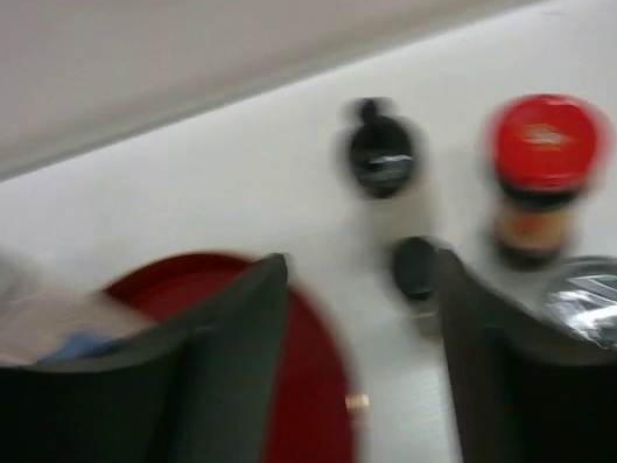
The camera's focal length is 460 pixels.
Q1. Can you tell me the distance from the gripper's fingers to the red tray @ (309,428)? Report lengths in centimeters.
A1. About 23.0 centimeters

Q2. In a straight line, how far is the black-capped bottle from the fingertips? Report lengths in centimeters.
A2. About 15.9 centimeters

Q3. Give the lateral move that would center the gripper on the red-cap jar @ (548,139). Report lengths in centimeters.
A3. Right 10.1 centimeters

Q4. fingertips to the red-cap jar, forward component along the gripper's axis only? Report lengths in centimeters.
A4. About 10.6 centimeters

